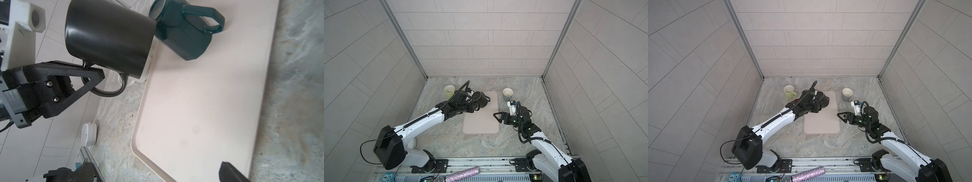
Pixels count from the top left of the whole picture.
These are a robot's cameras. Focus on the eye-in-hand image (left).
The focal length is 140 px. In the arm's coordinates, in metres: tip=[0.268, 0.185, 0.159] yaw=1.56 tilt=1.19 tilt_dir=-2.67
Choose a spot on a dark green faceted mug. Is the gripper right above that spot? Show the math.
Dark green faceted mug: pixel (183, 33)
Going straight down, the gripper lands at: (242, 170)
Error right in the image ≈ -0.017 m
Error up in the image ≈ 0.200 m
Image right, in the arm's axes = (cos(yaw), sin(yaw)) = (cos(1.56), sin(1.56)) = (0.011, 1.000)
Image up, in the arm's axes = (-sin(yaw), cos(yaw)) = (-1.000, 0.011)
Move = error right × image right + error up × image up = -0.017 × (0.011, 1.000) + 0.200 × (-1.000, 0.011) = (-0.200, -0.015) m
New position = tip + move = (0.268, 0.185) + (-0.200, -0.015) = (0.068, 0.170) m
Distance to move = √((-0.200)² + (-0.015)²) = 0.201 m
Lined up (within 0.02 m)? 0.201 ≥ 0.02, so no
